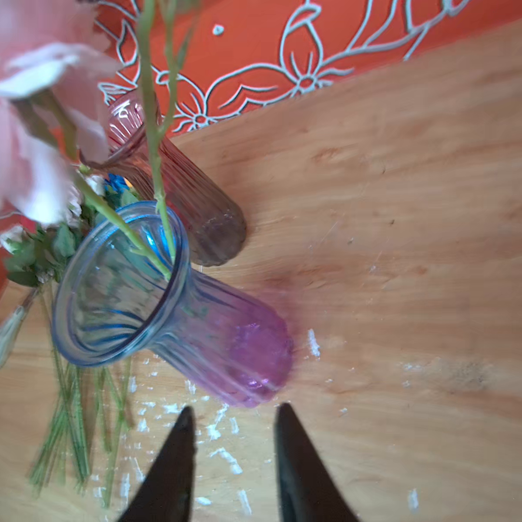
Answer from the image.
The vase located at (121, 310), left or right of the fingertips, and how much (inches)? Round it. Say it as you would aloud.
Left: three inches
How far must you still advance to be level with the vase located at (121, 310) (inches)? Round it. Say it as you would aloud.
Four inches
